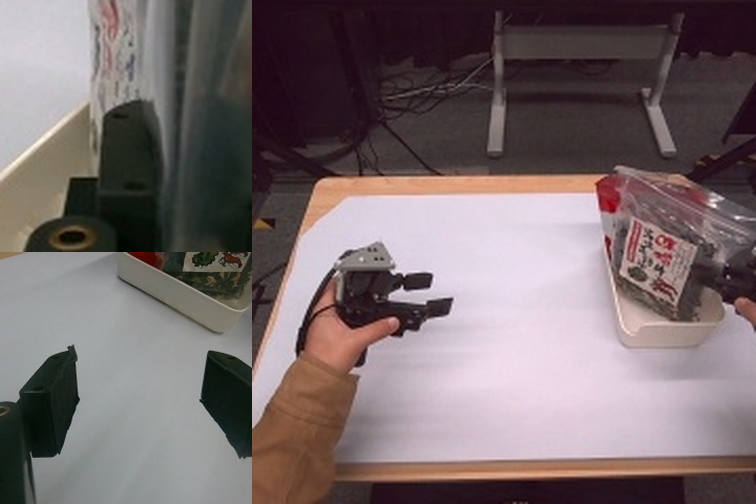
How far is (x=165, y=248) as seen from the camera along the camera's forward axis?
80 millimetres

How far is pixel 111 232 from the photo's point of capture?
0.07 m

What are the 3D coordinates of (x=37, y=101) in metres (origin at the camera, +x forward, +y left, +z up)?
(0.313, 0.049, 0.014)

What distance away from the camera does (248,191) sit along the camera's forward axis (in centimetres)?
8.0

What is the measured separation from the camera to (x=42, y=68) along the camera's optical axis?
0.33 meters

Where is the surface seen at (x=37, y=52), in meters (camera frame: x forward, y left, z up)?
(0.341, 0.054, 0.045)

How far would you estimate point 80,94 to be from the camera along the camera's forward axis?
0.32m

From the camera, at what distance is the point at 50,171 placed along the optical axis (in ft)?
0.78

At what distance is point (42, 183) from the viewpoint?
0.780ft

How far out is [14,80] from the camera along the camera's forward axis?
0.32 metres

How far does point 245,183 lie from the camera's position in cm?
7.9

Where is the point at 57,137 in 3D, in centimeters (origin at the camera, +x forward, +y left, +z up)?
(23.4, 2.8, -0.5)
